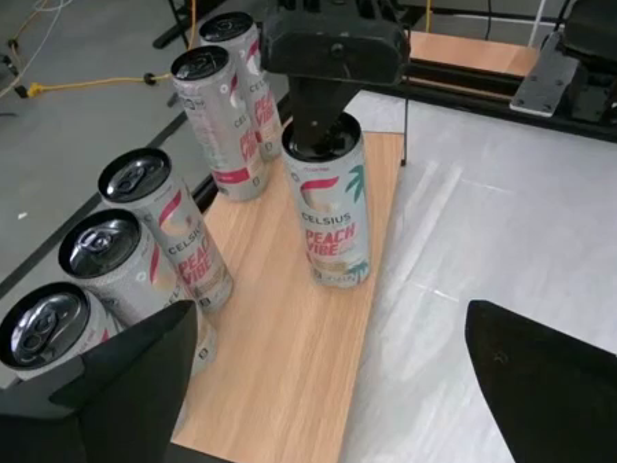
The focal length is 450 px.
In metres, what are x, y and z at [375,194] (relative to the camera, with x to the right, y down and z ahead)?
(0.070, -0.039, 0.474)

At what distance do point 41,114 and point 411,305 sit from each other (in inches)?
103.18

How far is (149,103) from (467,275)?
7.317ft

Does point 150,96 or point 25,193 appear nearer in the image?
point 25,193

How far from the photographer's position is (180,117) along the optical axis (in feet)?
7.181

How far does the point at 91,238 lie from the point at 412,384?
0.284 metres

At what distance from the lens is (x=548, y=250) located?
17.77 inches

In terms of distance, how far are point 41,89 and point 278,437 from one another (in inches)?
114.44

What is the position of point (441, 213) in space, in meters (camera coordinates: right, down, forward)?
(0.147, -0.019, 0.499)

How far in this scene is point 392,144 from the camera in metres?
0.520

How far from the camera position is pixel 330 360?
0.363 metres

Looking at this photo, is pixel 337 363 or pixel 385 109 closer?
pixel 337 363

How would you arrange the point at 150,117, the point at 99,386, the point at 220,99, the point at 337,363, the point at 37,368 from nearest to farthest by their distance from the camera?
the point at 99,386
the point at 37,368
the point at 337,363
the point at 220,99
the point at 150,117

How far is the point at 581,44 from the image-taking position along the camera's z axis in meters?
0.473

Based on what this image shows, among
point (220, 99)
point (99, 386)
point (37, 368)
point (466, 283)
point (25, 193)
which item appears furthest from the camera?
point (25, 193)

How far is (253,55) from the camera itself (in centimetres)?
43.4

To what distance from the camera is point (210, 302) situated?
1.298 ft

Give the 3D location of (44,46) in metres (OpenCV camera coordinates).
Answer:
(-1.808, -1.271, 2.954)

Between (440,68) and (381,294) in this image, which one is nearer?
(381,294)

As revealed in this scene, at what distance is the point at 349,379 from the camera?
35.0 centimetres

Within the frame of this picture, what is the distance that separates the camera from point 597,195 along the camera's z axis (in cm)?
48.6

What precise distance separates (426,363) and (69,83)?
9.333 feet

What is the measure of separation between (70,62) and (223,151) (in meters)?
2.881
